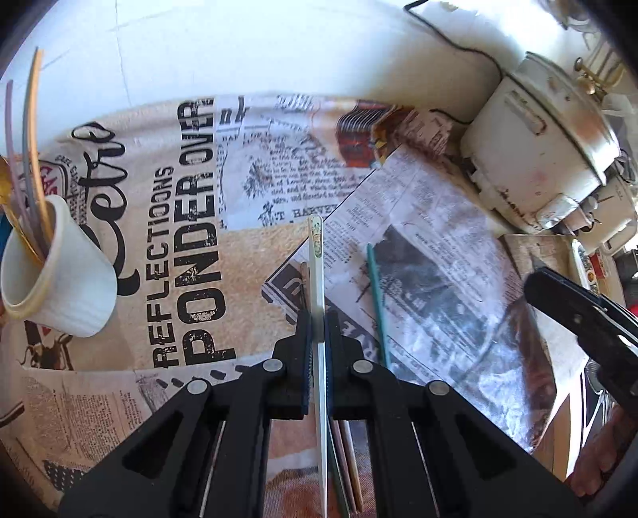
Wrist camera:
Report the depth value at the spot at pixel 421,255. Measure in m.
About 0.249 metres.

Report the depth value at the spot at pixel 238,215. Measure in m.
About 0.220 metres.

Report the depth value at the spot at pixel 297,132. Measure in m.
About 0.295 metres.

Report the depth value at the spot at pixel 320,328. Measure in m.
About 0.123 metres.

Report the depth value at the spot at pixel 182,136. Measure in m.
About 0.244 metres.

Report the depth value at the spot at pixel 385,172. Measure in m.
About 0.298 metres.

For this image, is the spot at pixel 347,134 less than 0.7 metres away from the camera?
yes

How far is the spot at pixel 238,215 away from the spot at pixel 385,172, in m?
About 0.193 metres.

